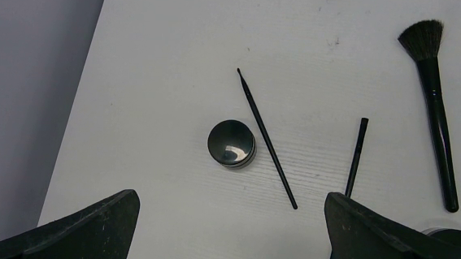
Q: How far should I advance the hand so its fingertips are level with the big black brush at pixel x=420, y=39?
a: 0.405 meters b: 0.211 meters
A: b
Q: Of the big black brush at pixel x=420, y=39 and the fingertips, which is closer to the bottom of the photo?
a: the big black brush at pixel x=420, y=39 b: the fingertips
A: b
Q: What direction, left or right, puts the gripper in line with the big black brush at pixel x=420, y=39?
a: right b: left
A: a
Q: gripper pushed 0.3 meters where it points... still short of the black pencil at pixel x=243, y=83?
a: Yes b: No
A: b
